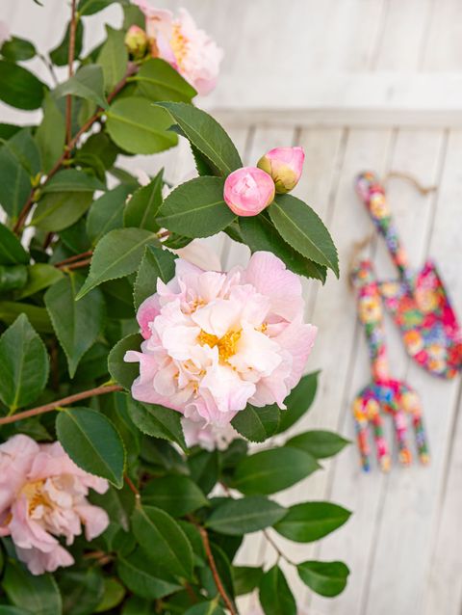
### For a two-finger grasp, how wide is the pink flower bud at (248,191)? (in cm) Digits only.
2.8

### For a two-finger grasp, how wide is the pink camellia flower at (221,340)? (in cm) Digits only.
10.3

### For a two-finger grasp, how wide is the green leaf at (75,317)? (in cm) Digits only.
3.6

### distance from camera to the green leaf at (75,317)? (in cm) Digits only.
86.9

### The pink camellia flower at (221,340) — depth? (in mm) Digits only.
717

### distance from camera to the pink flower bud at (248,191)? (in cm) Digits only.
72.2

